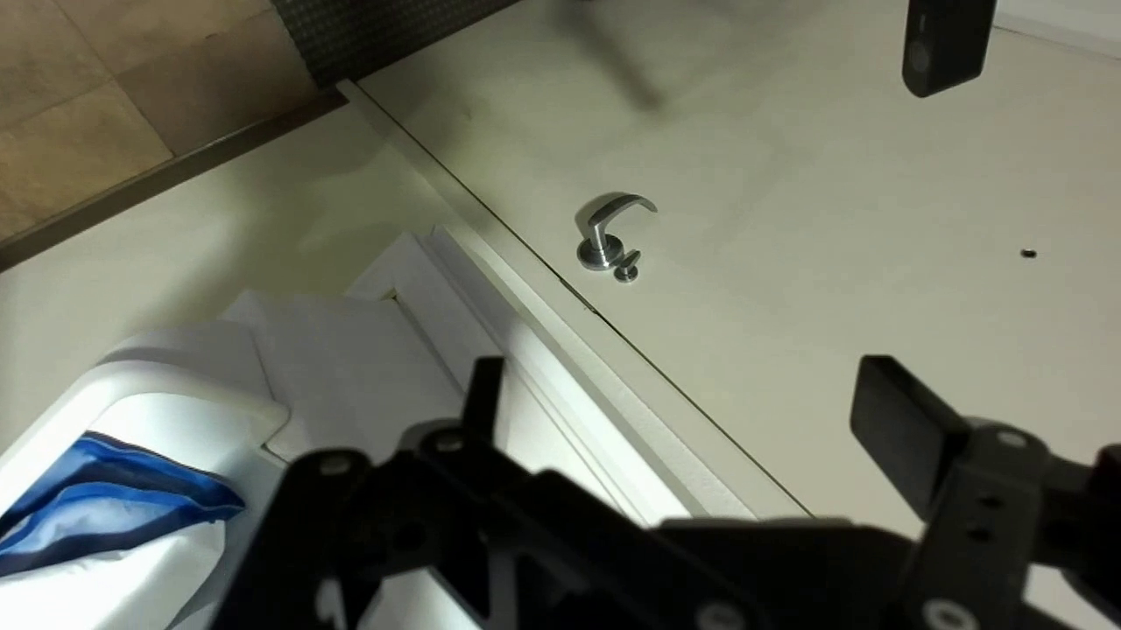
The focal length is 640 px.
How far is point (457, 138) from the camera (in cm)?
131.8
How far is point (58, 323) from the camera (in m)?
1.147
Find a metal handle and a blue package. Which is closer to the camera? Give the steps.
Metal handle: at (601, 248), depth: about 96.0 cm
Blue package: at (115, 495), depth: about 32.3 cm
Depths: 32.3 < 96.0
Closer: blue package
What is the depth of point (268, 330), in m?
0.335
